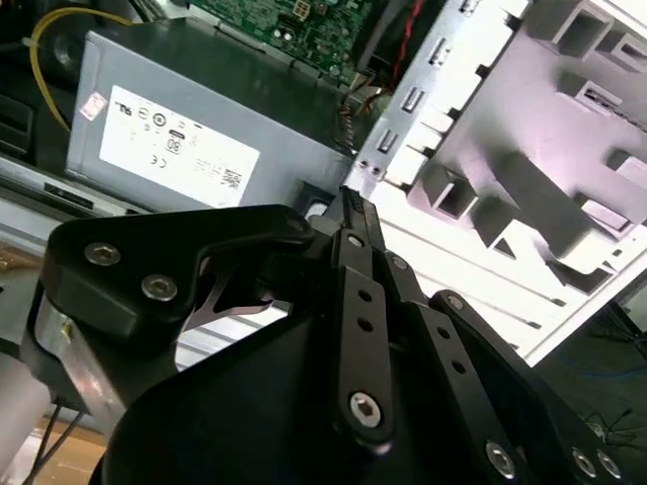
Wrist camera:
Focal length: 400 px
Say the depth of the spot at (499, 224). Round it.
37 cm.
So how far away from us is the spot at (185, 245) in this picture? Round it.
9 cm.
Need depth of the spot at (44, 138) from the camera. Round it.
25 cm.
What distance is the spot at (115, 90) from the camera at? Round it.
20 cm.
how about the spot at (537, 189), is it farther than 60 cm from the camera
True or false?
False.
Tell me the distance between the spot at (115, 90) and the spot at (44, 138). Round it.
9 cm.
